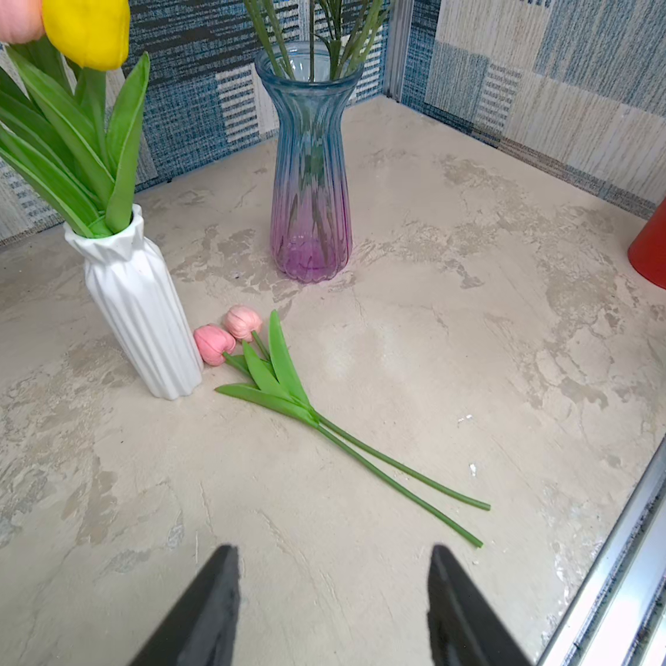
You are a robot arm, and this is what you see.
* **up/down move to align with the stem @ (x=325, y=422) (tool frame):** Down 15.2 centimeters.
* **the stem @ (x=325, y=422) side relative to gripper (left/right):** Left.
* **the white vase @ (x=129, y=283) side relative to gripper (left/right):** Left.
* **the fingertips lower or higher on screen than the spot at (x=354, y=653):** Higher.
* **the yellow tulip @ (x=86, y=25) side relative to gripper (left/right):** Left.
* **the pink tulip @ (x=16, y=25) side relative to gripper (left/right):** Left.
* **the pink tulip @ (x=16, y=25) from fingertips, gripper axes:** Left 13.7 centimeters, up 12.5 centimeters, forward 14.6 centimeters.
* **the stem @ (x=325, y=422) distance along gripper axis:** 24.9 centimeters.
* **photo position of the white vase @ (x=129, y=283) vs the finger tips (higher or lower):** Higher.
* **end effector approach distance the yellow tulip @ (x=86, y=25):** 14.1 centimeters.
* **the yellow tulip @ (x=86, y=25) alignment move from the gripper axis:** Left 10.4 centimeters, up 12.4 centimeters.
